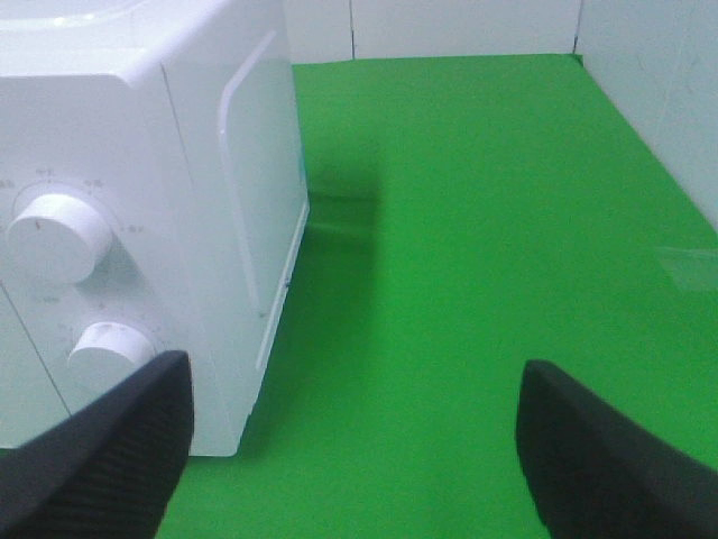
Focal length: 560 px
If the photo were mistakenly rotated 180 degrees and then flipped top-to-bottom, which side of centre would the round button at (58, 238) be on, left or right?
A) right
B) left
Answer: A
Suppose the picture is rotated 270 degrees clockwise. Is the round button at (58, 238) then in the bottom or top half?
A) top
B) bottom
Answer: B
